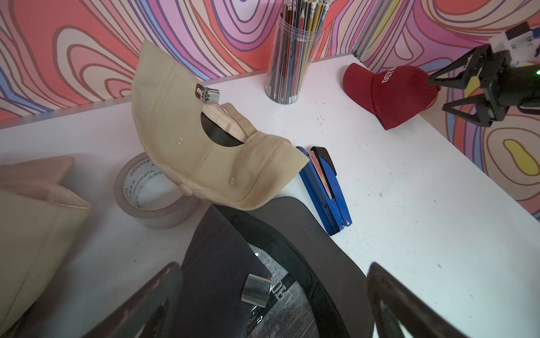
[INFO] nearer item, point (386, 14) vs point (94, 133): point (94, 133)
[INFO] more distant: point (94, 284) or point (492, 139): point (492, 139)
[INFO] farther target (point (152, 288), point (354, 127)): point (354, 127)
[INFO] point (468, 133) z-depth: 52.2 centimeters
[INFO] point (492, 139) distance from point (94, 284): 84.5 centimeters
